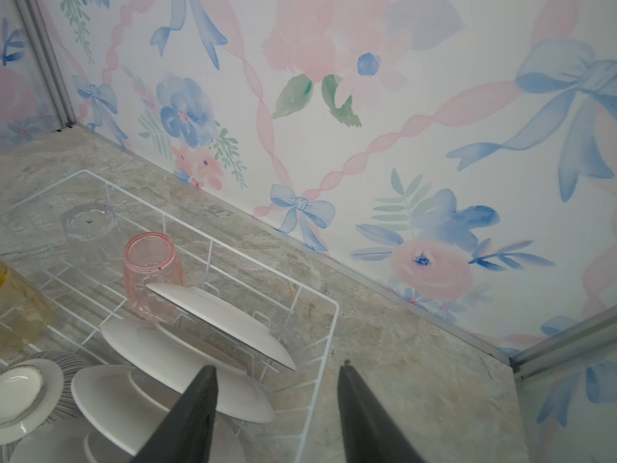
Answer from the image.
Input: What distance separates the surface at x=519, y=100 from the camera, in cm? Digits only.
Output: 35
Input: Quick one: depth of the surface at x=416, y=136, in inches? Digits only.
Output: 16
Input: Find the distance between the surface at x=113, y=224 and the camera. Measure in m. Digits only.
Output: 0.33
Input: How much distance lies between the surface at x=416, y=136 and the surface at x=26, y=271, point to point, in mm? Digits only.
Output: 635
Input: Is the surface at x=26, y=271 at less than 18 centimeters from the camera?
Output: nope
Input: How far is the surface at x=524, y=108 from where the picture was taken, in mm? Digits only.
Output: 355
